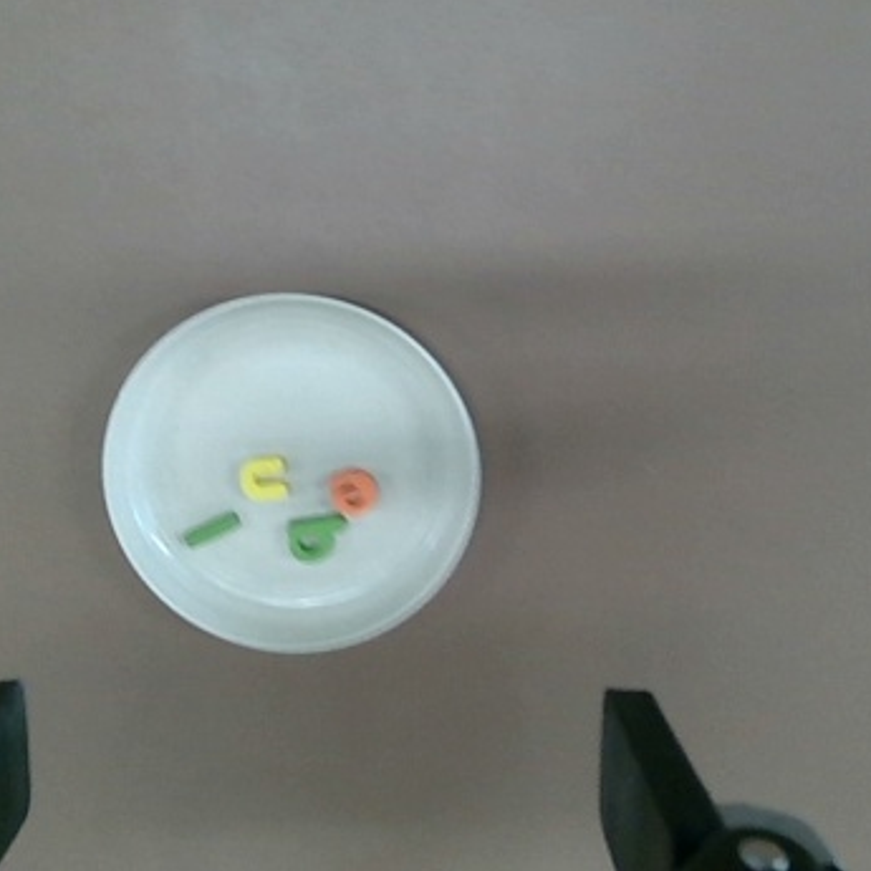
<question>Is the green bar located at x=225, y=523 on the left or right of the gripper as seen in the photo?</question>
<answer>left</answer>
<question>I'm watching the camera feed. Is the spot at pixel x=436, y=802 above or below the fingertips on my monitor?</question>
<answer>below</answer>
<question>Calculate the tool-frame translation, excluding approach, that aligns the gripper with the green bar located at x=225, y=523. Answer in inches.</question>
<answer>left by 3.0 in and down by 3.1 in</answer>
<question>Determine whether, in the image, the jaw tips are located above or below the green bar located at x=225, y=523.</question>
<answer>below</answer>
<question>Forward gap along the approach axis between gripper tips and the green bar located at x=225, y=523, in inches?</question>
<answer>14.6 in</answer>
